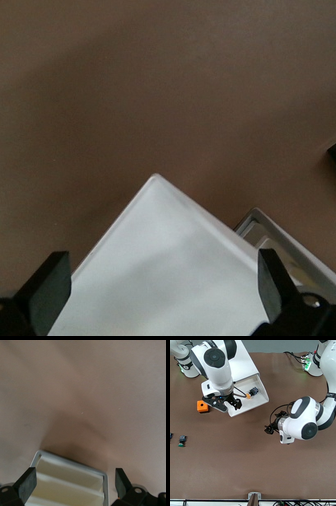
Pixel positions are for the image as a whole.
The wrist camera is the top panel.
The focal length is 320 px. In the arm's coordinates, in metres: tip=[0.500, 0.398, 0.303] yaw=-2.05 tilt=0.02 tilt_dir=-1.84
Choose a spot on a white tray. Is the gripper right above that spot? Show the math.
White tray: pixel (168, 271)
Spot straight below the gripper: (169, 203)
Gap right in the picture: about -0.001 m
Gap up in the picture: about -0.056 m
Picture right, in the arm's axes = (cos(yaw), sin(yaw)) = (cos(-2.05), sin(-2.05)) = (-0.461, -0.887)
Picture up, in the arm's axes = (-sin(yaw), cos(yaw)) = (0.887, -0.461)
Move = gap right * picture right + gap up * picture up = -0.001 * (-0.461, -0.887) + (-0.056) * (0.887, -0.461) = (-0.049, 0.027) m
Target = tip + move = (0.500, 0.398) + (-0.049, 0.027) = (0.451, 0.425) m
Length of the move = sqrt((-0.049)^2 + 0.027^2) = 0.056 m
Lined up (within 0.02 m)? 0.056 >= 0.02, so no
